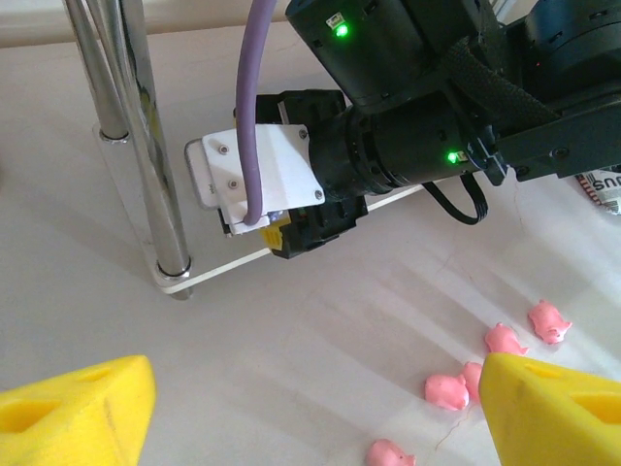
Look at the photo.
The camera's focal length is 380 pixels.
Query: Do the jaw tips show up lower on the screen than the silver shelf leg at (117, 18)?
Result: Yes
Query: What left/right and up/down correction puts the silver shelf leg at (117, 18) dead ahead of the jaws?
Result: Left by 0.070 m, up by 0.082 m
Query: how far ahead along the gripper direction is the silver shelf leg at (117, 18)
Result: 0.082 m
